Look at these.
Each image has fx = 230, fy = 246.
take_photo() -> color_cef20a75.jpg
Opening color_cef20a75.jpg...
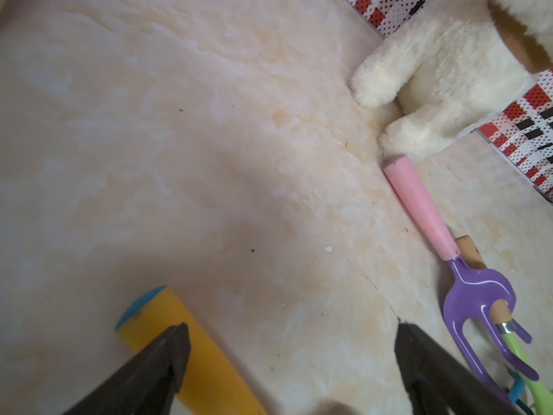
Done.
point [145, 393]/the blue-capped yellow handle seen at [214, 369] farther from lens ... blue-capped yellow handle seen at [214, 369]
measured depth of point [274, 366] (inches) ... 5.5
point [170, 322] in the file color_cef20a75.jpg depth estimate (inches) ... 4.3
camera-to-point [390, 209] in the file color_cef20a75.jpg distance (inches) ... 8.8
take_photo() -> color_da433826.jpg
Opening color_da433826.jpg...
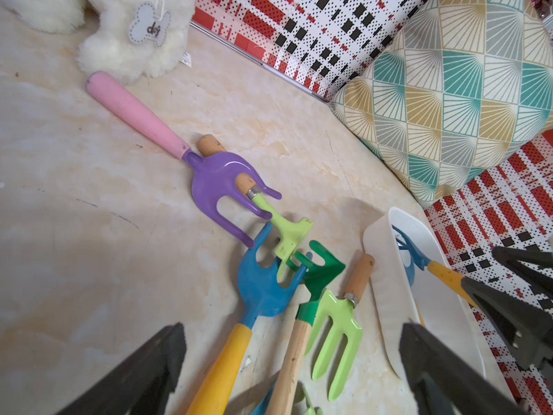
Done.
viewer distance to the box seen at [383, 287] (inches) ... 13.2
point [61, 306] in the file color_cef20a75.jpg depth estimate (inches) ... 4.4
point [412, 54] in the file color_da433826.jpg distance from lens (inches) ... 18.5
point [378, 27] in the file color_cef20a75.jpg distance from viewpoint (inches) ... 14.5
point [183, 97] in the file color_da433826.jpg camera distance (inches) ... 12.2
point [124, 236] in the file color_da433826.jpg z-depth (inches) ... 7.9
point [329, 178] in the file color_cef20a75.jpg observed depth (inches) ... 8.0
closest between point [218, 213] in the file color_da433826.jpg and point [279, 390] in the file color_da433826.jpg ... point [279, 390] in the file color_da433826.jpg
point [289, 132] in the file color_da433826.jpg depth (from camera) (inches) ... 16.6
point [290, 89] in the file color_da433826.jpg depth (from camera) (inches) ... 19.8
